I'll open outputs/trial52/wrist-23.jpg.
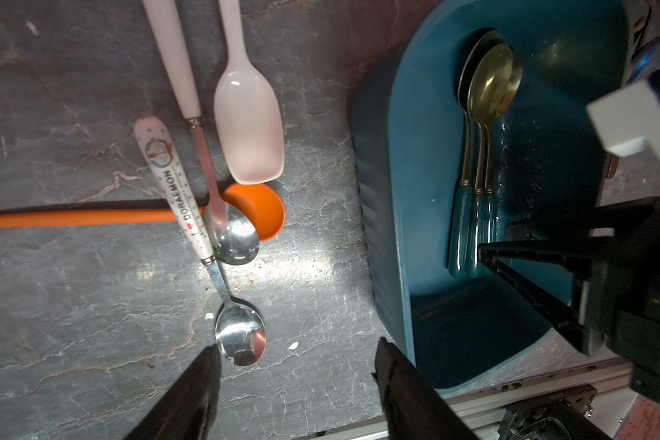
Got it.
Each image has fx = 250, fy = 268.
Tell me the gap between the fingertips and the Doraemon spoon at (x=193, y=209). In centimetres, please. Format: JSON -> {"value_cm": 9.6}
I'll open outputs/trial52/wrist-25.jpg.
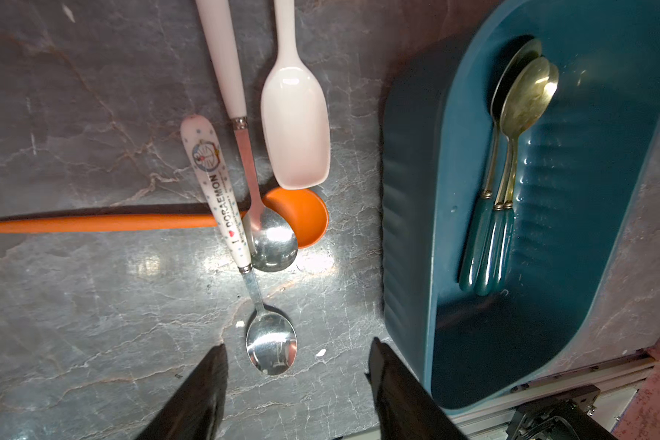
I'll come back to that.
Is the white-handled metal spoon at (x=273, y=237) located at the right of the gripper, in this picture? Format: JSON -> {"value": false}
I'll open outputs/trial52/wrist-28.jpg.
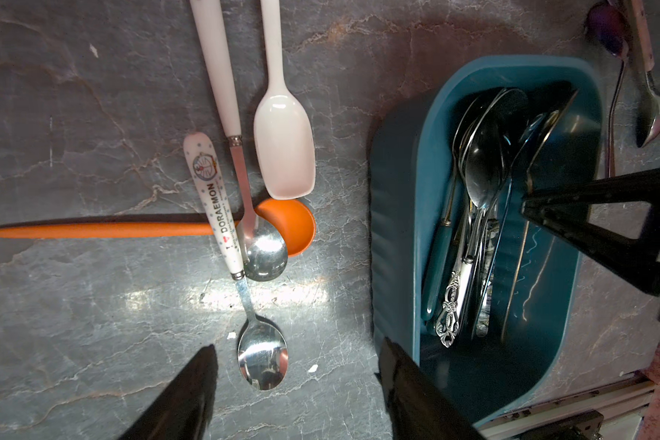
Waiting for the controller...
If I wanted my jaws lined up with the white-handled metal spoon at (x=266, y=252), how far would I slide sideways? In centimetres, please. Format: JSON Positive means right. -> {"right_cm": -2.2}
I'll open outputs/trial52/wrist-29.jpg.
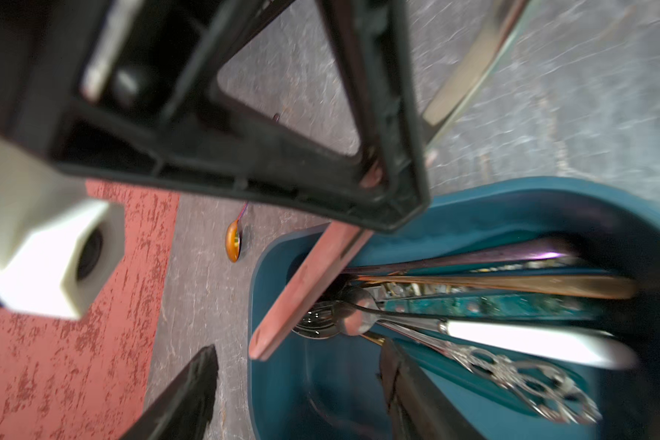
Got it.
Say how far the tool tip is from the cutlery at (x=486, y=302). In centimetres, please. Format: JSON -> {"value_cm": 13.4}
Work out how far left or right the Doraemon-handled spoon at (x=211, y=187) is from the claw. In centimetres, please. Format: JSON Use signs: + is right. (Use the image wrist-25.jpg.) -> {"right_cm": -4.4}
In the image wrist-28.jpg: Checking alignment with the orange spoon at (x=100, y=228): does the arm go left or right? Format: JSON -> {"value": "left"}
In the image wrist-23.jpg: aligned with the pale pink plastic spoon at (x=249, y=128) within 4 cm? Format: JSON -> {"value": false}
